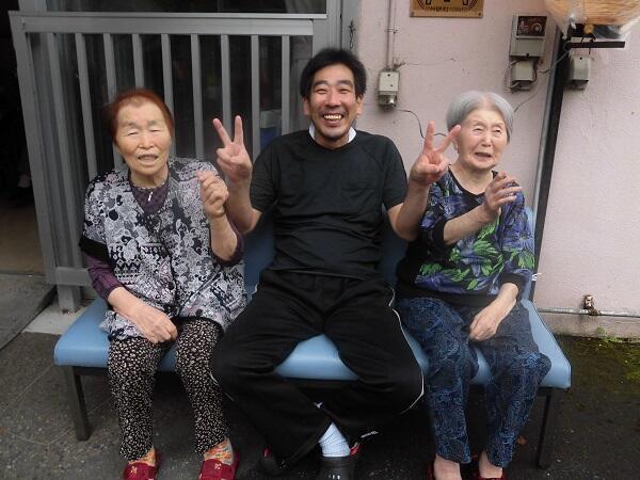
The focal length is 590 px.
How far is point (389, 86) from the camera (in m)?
2.297
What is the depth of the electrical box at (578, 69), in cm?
226.5
